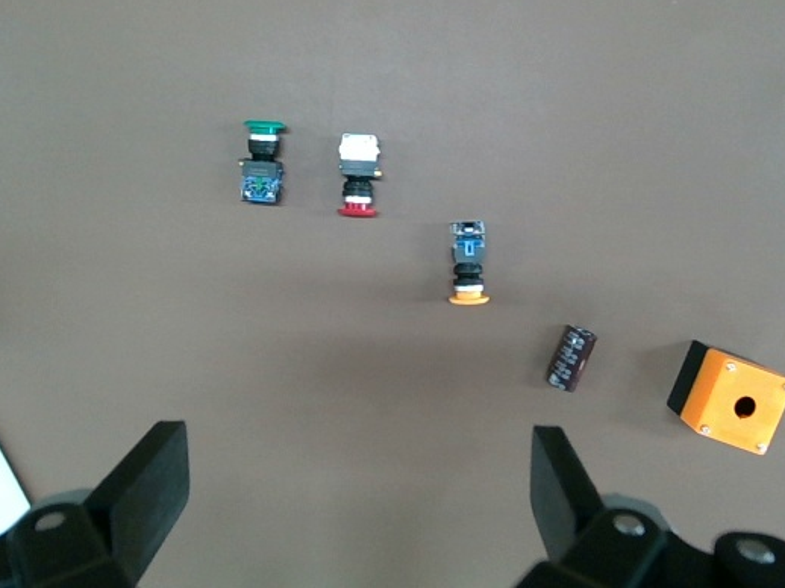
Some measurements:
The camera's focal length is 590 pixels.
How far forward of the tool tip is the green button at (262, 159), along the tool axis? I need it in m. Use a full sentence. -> Along the tool axis, the green button at (262, 159) sits beyond the tool tip by 0.419 m.
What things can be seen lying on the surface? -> There are push-button switches with coloured caps, a dark cylinder with white printing, and an orange and black box with a hole in it.
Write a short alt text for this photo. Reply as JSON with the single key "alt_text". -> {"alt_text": "Small electrical parts scattered on a plain grey-brown surface, with dark gripper fingers at the bottom edge"}
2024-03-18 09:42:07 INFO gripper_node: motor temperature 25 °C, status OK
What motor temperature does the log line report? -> 25 °C
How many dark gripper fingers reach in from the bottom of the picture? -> There are two dark gripper fingers.
